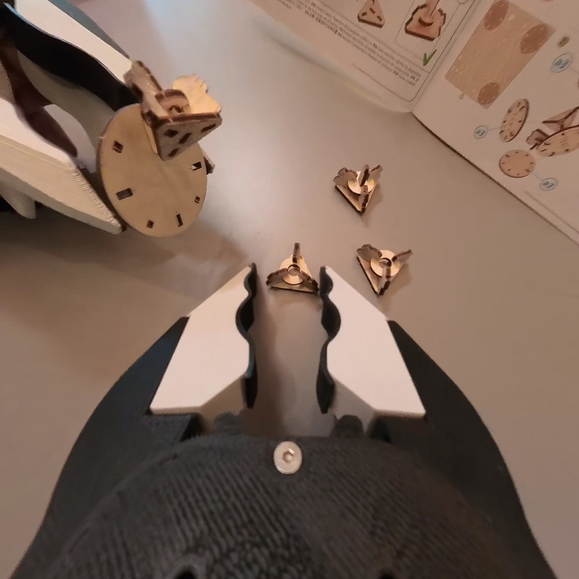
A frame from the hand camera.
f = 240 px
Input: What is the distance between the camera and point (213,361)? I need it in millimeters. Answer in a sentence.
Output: The camera's distance to point (213,361) comes out to 75 mm.
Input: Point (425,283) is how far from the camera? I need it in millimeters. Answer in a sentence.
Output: Looking through the camera, point (425,283) is about 152 mm away.
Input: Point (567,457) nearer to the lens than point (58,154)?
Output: nope
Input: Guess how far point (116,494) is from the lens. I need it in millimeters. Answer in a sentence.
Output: From the viewpoint of this photo, point (116,494) is 45 mm away.
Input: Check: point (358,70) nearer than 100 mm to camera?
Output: nope
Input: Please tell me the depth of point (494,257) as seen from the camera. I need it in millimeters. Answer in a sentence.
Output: Along the camera's viewing axis, point (494,257) is 156 mm out.
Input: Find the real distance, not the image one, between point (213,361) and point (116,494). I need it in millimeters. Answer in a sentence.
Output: Measured in 3D, the distance from point (213,361) to point (116,494) is 35 mm.
